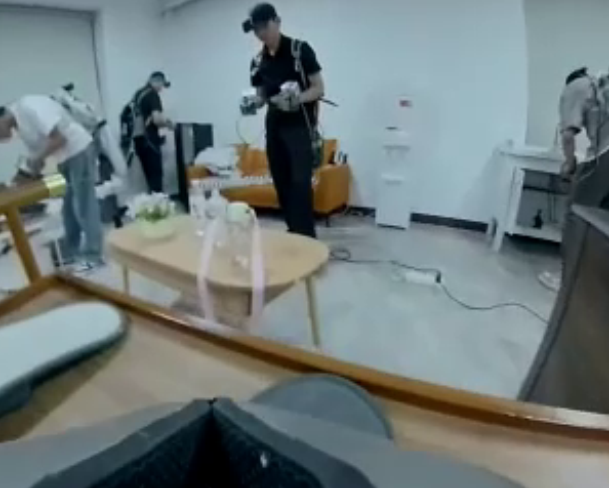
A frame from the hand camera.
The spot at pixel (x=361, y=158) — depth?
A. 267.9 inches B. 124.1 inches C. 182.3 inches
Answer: B.
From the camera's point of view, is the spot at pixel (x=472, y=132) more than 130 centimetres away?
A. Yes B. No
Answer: A.
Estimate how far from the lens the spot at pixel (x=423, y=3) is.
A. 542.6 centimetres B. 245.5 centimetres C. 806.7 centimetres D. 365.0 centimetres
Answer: B.
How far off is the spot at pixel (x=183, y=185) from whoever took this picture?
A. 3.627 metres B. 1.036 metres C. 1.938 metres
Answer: A.
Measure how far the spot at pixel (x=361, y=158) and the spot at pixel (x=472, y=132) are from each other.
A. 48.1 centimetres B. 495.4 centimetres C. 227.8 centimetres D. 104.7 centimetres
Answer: D.
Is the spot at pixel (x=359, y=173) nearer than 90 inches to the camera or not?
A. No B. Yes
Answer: A.
